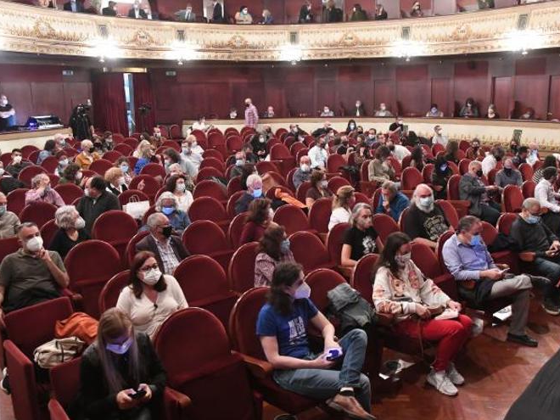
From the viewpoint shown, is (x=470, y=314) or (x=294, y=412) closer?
(x=294, y=412)

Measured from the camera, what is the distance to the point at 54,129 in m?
14.3

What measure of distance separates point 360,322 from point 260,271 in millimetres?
936

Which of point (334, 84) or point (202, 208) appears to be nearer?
point (202, 208)

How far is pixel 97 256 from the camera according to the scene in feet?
15.2

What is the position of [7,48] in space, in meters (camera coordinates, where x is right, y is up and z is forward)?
(-6.24, 3.69, 12.44)

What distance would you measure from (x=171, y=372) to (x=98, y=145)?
9464 mm

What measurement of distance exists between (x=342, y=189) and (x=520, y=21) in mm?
10605

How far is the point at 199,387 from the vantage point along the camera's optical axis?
3.16 meters

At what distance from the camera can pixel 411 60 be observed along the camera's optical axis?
17418 millimetres

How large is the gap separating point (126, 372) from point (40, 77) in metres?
14.8

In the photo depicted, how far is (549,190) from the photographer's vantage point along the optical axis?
6602mm

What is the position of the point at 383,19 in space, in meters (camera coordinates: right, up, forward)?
(3.24, 5.97, 16.59)

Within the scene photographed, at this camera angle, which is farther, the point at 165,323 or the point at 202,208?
the point at 202,208

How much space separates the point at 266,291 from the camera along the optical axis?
359 centimetres

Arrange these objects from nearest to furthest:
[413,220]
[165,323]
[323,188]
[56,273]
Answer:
[165,323] < [56,273] < [413,220] < [323,188]

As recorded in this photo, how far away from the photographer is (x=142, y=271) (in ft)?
11.5

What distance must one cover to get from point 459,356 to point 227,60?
15.0 m

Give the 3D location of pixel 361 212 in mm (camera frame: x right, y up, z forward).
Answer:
(745, -23, 4798)

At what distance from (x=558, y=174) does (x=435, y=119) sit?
27.1 ft

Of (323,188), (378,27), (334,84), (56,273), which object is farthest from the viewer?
(334,84)

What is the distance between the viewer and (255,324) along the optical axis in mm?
3523

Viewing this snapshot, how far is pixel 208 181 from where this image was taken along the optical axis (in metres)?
7.44
